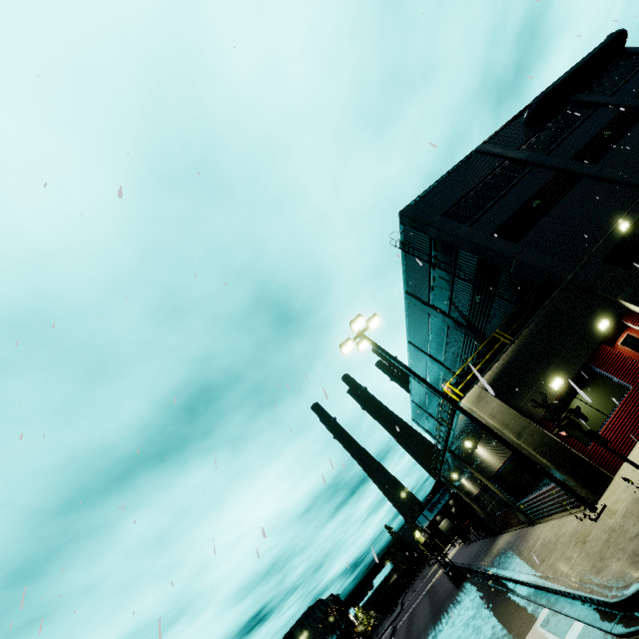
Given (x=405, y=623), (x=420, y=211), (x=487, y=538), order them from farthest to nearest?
(x=405, y=623)
(x=487, y=538)
(x=420, y=211)

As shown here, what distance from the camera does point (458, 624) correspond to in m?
16.2

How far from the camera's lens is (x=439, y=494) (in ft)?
262

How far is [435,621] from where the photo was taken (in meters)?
22.4

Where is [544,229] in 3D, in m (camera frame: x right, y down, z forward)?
(12.16, -4.88, 17.25)

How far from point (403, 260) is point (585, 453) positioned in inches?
635

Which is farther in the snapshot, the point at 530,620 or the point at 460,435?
the point at 460,435

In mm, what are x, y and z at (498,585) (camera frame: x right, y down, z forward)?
(8090, 12011, 14422)

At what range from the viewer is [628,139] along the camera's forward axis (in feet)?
64.6

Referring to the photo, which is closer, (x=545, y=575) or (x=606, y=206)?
(x=545, y=575)

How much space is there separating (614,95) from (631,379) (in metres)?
22.9

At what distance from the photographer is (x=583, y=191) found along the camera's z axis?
1814cm

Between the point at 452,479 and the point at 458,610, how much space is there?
7606mm

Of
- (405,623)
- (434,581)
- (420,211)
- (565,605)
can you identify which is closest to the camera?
(565,605)

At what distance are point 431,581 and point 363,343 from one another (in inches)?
2063

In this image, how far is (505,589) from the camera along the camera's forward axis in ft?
43.0

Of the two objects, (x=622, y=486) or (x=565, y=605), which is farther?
(x=622, y=486)

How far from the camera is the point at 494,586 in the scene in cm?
1499

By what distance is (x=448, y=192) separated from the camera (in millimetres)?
20984

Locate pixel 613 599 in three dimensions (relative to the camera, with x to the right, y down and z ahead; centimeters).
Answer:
(546, 520, 593)

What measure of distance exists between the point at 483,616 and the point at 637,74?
3604 cm

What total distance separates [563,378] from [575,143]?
17.4 meters

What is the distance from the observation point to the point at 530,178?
19828 millimetres
